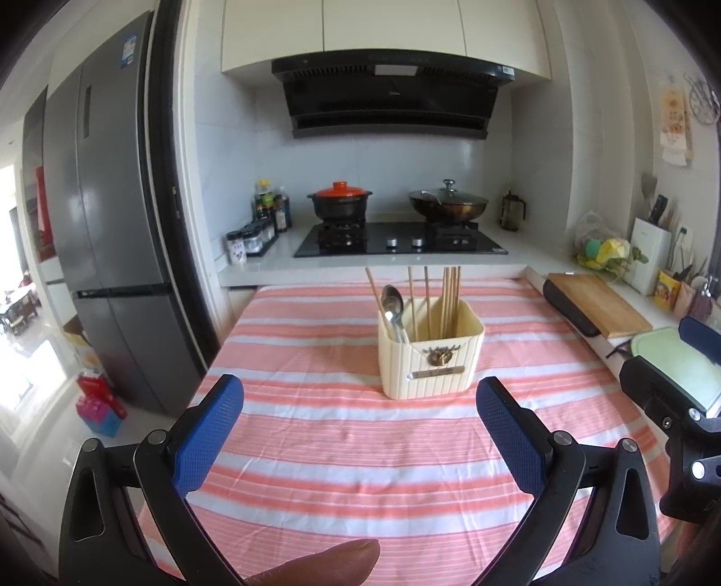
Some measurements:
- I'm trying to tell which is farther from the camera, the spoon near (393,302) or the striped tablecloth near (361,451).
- Looks like the spoon.
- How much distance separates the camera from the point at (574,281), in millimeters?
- 646 mm or so.
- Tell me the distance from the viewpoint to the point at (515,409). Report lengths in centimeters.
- Looks like 8.0 cm.
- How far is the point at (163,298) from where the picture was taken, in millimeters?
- Depth: 822 mm.
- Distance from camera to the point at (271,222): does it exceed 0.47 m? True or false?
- True
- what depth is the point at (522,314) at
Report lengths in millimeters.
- Maybe 650 mm.
